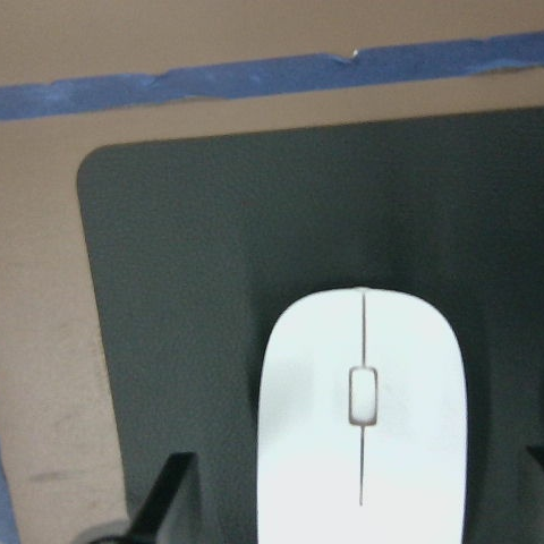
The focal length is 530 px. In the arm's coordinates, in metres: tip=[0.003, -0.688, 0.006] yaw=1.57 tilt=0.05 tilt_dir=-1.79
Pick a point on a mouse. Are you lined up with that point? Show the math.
Mouse: at (363, 452)
Spot straight below the gripper: (355, 461)
Error right in the picture: about 0.002 m
Error up in the picture: about 0.009 m
Picture right, in the arm's axes = (cos(yaw), sin(yaw)) = (cos(1.57), sin(1.57)) = (0.001, 1.000)
Picture up, in the arm's axes = (-sin(yaw), cos(yaw)) = (-1.000, 0.001)
Move = error right * picture right + error up * picture up = 0.002 * (0.001, 1.000) + 0.009 * (-1.000, 0.001) = (-0.009, 0.002) m
Target = tip + move = (0.003, -0.688) + (-0.009, 0.002) = (-0.006, -0.686) m
Distance to move = sqrt((-0.009)^2 + 0.002^2) = 0.009 m
Lined up (within 0.02 m)? 0.009 < 0.02, so yes
